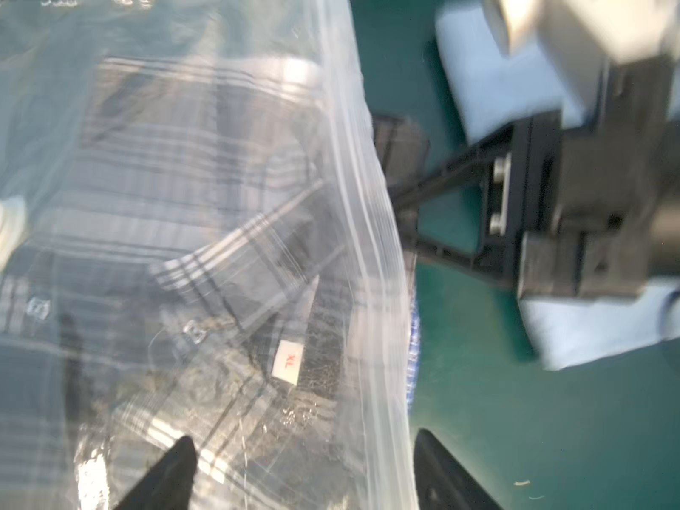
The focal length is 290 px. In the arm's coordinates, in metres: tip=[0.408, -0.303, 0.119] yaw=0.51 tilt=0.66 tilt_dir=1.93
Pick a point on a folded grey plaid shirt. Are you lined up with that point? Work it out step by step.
Folded grey plaid shirt: pixel (174, 185)
Going straight down, the gripper lands at: (290, 371)
Offset right in the picture ≈ -0.081 m
Offset up in the picture ≈ 0.116 m
Picture right, in the arm's axes = (cos(yaw), sin(yaw)) = (cos(0.51), sin(0.51)) = (0.873, 0.488)
Picture up, in the arm's axes = (-sin(yaw), cos(yaw)) = (-0.488, 0.873)
Move = offset right × picture right + offset up × picture up = -0.081 × (0.873, 0.488) + 0.116 × (-0.488, 0.873) = (-0.127, 0.062) m
Target = tip + move = (0.408, -0.303) + (-0.127, 0.062) = (0.281, -0.241) m
Length of the move = √((-0.127)² + 0.062²) = 0.141 m
Lined up (within 0.02 m)? 0.141 ≥ 0.02, so no
